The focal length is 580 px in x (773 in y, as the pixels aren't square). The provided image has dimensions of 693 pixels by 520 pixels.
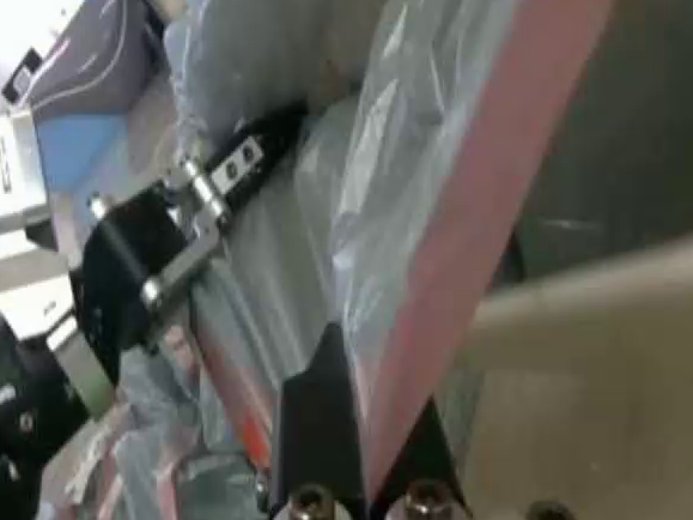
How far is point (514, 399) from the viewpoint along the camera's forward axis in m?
0.670

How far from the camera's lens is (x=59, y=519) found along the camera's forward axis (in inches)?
37.43

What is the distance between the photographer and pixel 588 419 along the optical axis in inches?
23.57

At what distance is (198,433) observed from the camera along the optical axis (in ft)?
2.546

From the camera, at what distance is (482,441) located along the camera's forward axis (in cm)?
67.0

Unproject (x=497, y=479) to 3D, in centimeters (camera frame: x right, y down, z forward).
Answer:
(16.1, 17.8, 63.1)

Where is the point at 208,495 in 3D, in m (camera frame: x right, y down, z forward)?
(-0.182, 0.232, 0.743)

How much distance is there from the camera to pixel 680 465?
0.519m

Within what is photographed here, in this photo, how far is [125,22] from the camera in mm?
5650

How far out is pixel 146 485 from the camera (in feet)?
2.322

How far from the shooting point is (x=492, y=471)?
2.106 ft

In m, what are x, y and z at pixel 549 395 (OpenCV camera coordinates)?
(0.220, 0.111, 0.645)
